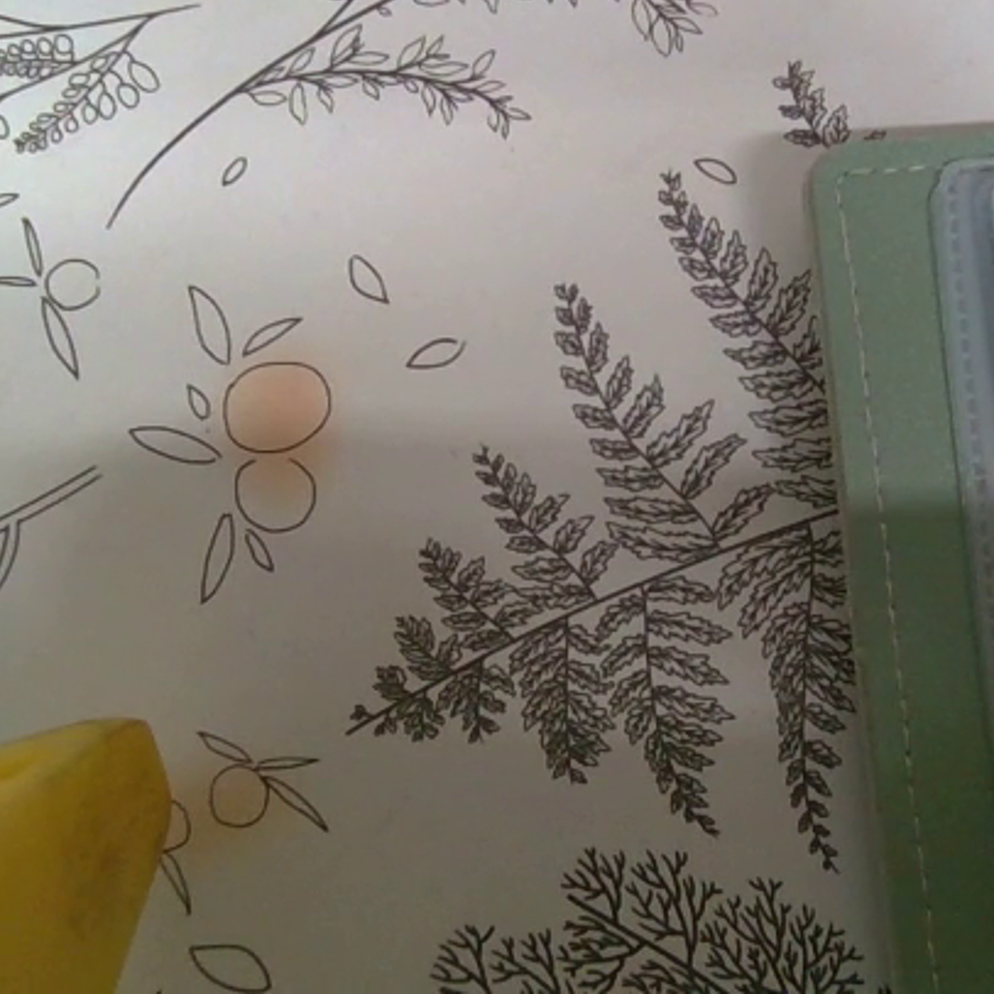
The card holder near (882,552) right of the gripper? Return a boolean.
True
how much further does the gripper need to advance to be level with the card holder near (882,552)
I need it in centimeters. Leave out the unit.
1.2
